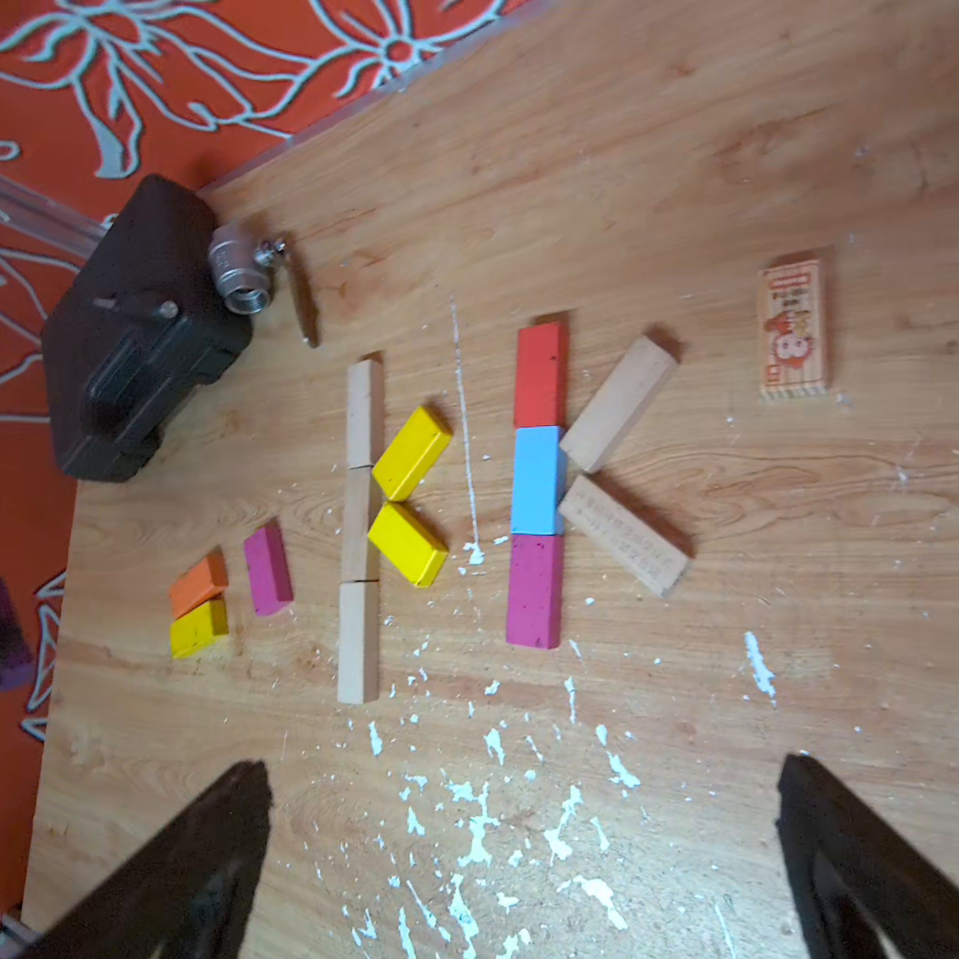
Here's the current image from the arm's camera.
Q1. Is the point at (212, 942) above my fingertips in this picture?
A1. no

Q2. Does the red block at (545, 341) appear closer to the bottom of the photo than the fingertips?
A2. no

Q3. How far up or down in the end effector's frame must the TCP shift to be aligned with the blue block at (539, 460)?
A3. 0.050 m down

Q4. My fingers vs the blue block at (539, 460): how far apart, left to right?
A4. 0.006 m to the right

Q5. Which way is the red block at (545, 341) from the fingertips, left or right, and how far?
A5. 0.009 m to the right

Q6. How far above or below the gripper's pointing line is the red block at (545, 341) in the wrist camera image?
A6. 0.007 m up

